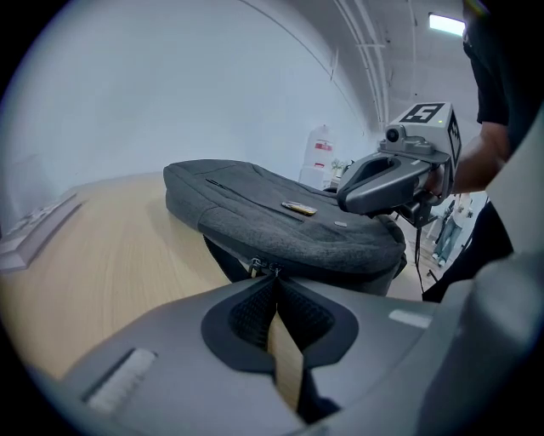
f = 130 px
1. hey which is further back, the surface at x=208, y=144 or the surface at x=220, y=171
The surface at x=208, y=144, by depth.
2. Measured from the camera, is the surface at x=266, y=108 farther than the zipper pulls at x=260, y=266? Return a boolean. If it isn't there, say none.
True
